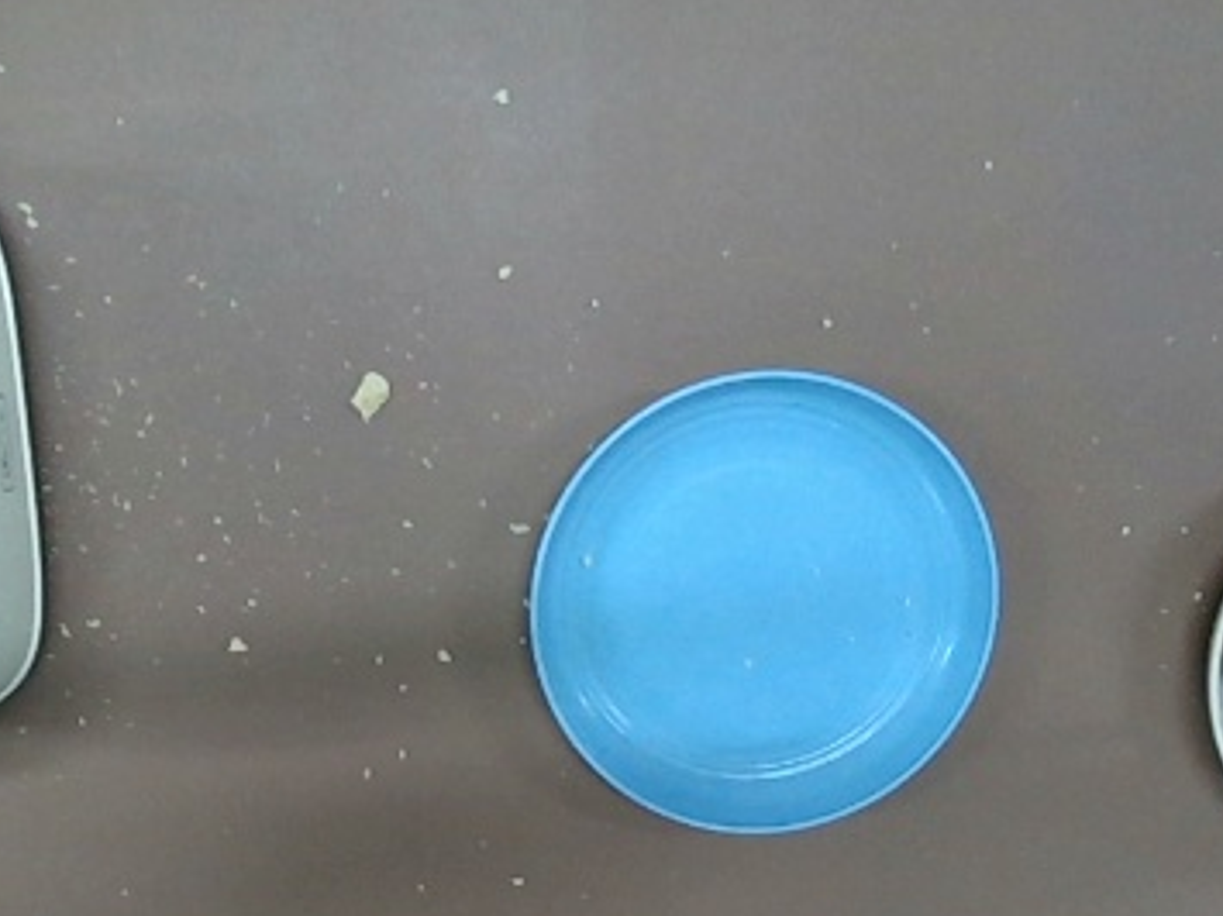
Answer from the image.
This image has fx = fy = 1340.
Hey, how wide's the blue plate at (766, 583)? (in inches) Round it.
approximately 8 in
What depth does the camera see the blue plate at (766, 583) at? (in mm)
approximately 581 mm
